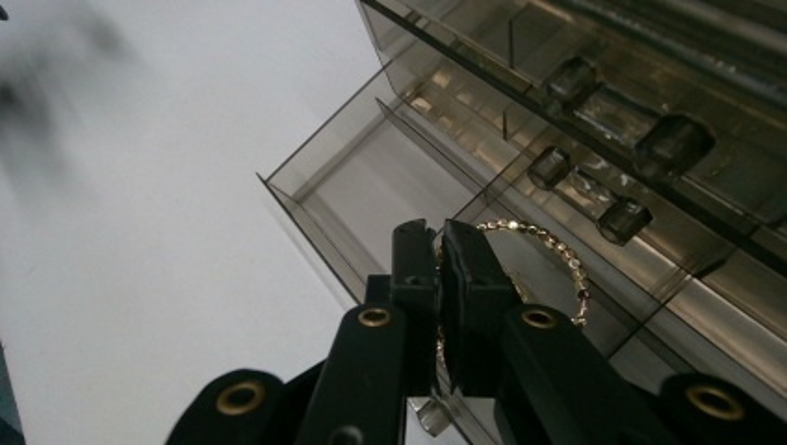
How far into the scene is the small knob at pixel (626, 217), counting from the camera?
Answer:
106 mm
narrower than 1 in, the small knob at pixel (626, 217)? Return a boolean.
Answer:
true
